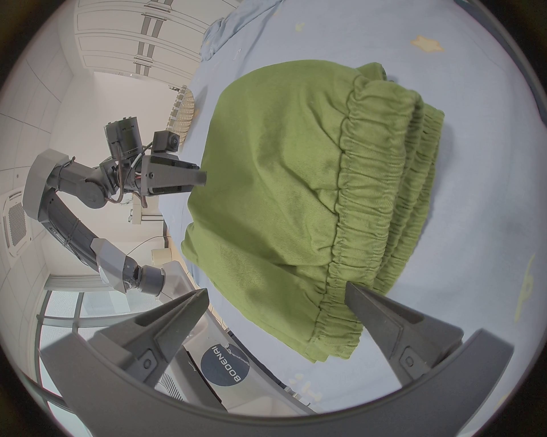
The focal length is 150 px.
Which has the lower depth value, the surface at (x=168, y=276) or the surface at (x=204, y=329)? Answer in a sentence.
It's the surface at (x=204, y=329).
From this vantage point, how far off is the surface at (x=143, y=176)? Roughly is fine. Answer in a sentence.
The surface at (x=143, y=176) sits about 14 cm away.
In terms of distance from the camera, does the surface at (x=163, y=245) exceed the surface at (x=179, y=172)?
Yes
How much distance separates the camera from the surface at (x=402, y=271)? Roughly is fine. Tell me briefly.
Close to 8 cm.
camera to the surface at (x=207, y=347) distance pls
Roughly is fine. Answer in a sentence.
The camera is 20 cm from the surface at (x=207, y=347).
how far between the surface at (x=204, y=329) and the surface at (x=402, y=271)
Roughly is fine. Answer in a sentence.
I'd say 33 cm.
